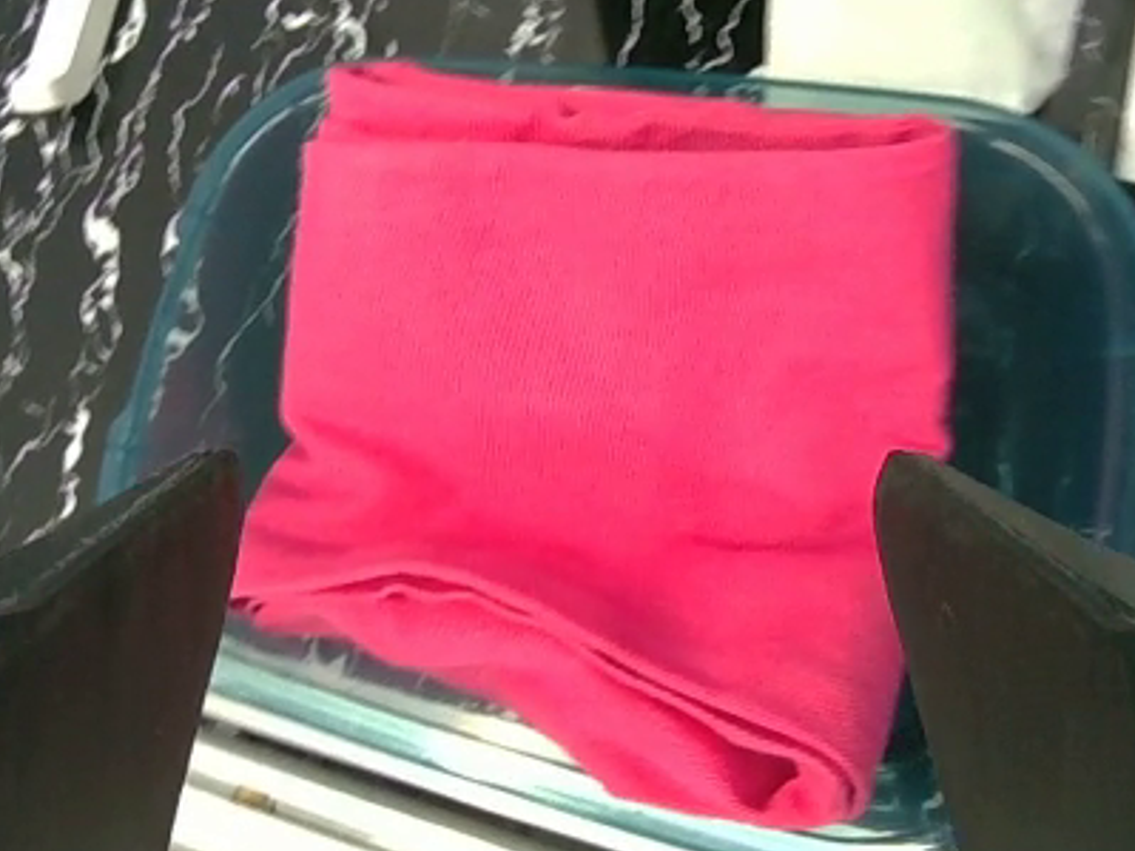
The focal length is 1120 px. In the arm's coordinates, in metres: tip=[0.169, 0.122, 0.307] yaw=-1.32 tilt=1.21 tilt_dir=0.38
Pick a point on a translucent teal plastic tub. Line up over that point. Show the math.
Translucent teal plastic tub: pixel (1059, 397)
Going straight down, the gripper lands at: (799, 607)
Gap right in the picture ≈ 0.092 m
Gap up in the picture ≈ 0.076 m
Picture right, in the arm's axes = (cos(yaw), sin(yaw)) = (cos(-1.32), sin(-1.32)) = (0.248, -0.969)
Picture up, in the arm's axes = (-sin(yaw), cos(yaw)) = (0.969, 0.248)
Move = gap right * picture right + gap up * picture up = 0.092 * (0.248, -0.969) + 0.076 * (0.969, 0.248) = (0.096, -0.070) m
Target = tip + move = (0.169, 0.122) + (0.096, -0.070) = (0.265, 0.052) m
Distance to move = sqrt(0.096^2 + (-0.070)^2) = 0.119 m
Lined up already (within 0.02 m)? 0.119 >= 0.02, so no
